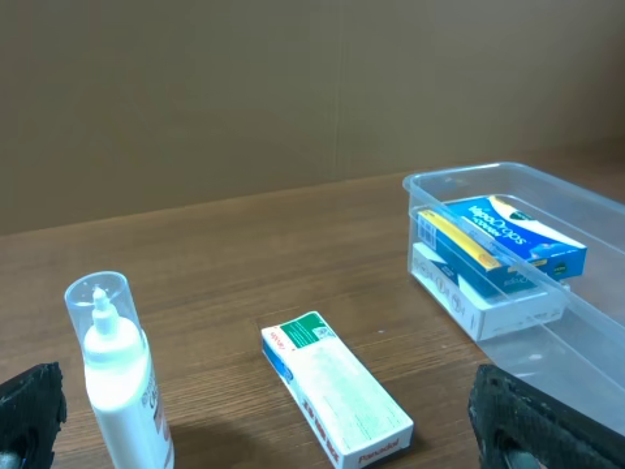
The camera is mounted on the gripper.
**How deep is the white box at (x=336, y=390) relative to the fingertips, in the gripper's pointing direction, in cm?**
About 13.3 cm

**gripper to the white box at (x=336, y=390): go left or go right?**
Right

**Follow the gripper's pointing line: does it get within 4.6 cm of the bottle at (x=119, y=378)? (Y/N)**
N

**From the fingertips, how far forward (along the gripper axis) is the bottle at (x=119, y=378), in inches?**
About 3.0 in

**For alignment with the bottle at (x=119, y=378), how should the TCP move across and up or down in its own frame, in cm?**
Left 6.9 cm / down 7.5 cm

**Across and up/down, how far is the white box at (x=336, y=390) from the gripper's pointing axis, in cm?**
Right 4.5 cm / down 14.0 cm

